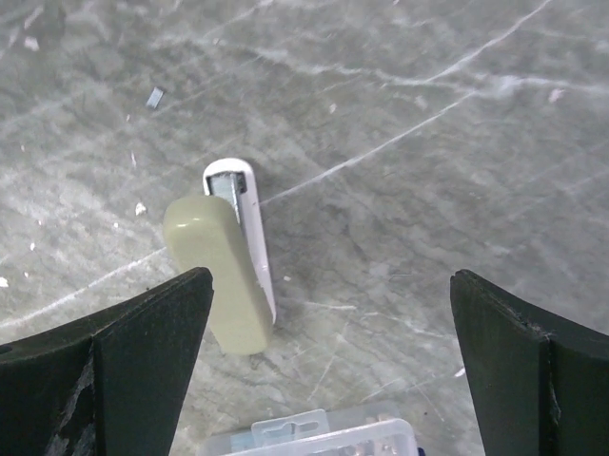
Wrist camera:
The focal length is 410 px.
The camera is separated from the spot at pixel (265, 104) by 25.2 cm.
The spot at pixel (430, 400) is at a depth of 26.5 cm.
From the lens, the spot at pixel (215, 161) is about 25.6 cm away.
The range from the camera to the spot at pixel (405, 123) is 24.9 cm.
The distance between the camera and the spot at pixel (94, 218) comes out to 26.3 cm.
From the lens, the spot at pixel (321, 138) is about 25.2 cm away.
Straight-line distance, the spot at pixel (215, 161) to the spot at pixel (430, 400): 20.6 cm.
